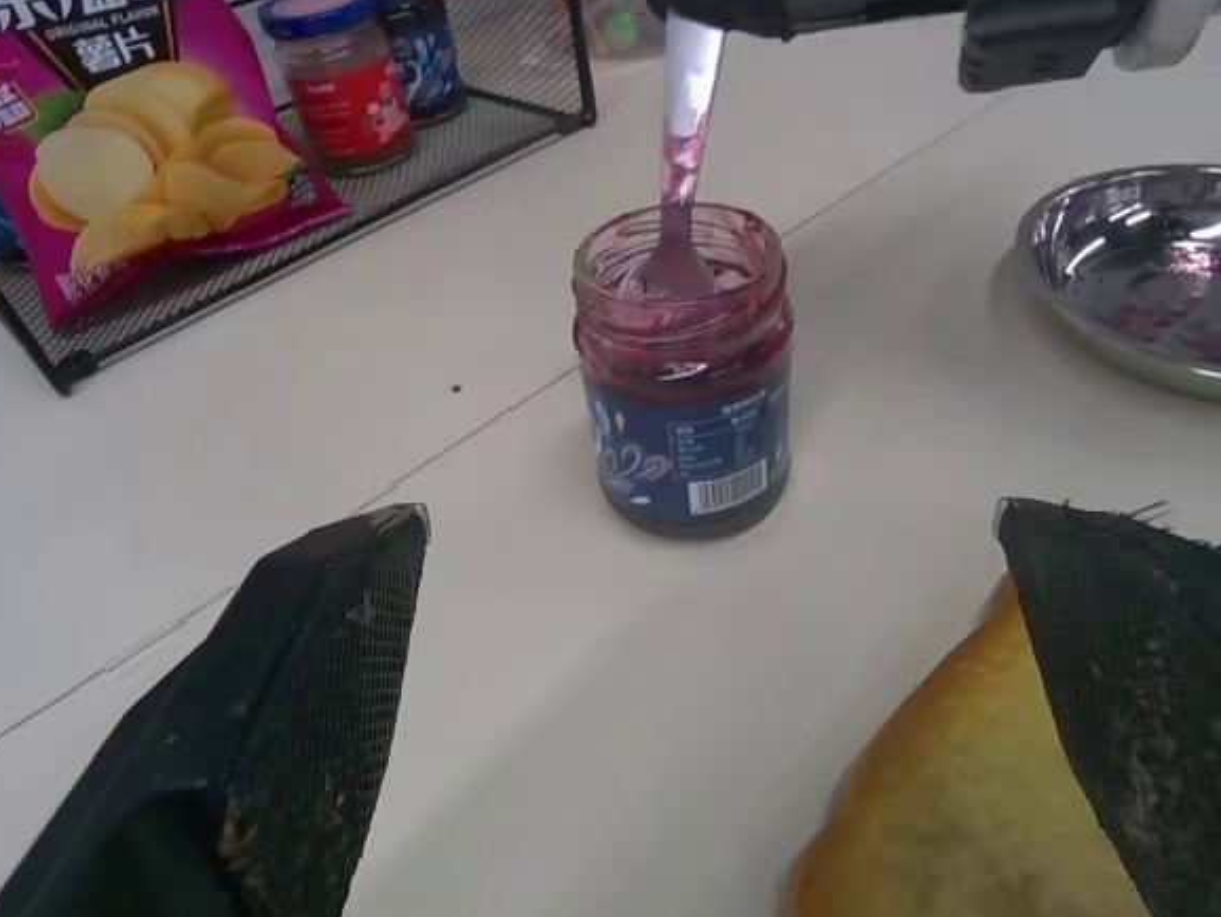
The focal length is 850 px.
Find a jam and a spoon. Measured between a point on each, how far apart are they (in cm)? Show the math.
Jam: at (685, 372), depth ≈ 20.5 cm
Spoon: at (672, 271), depth ≈ 20.7 cm
Gap in the image plane ≈ 2.5 cm
Depth gap = 20.7 - 20.5 = 0.2 cm
Distance = √(gap in the image plane² + depth gap²) = √(2.5² + 0.2²) = 2.5 cm
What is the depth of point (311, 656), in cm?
6.8
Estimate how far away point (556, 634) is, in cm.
22.6
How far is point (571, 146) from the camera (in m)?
0.457
